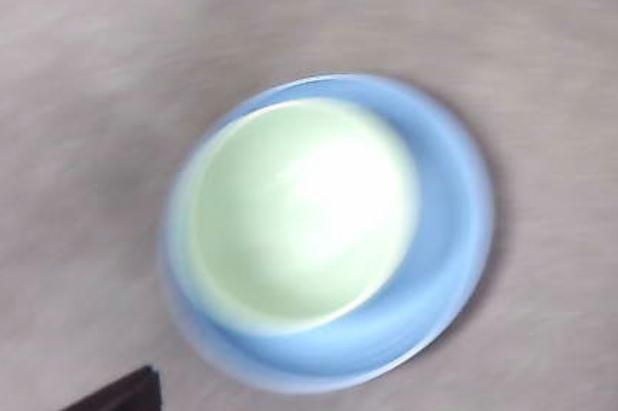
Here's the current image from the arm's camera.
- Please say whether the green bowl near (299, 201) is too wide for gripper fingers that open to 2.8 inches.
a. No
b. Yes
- b.
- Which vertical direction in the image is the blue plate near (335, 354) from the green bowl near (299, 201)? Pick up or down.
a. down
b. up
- a.
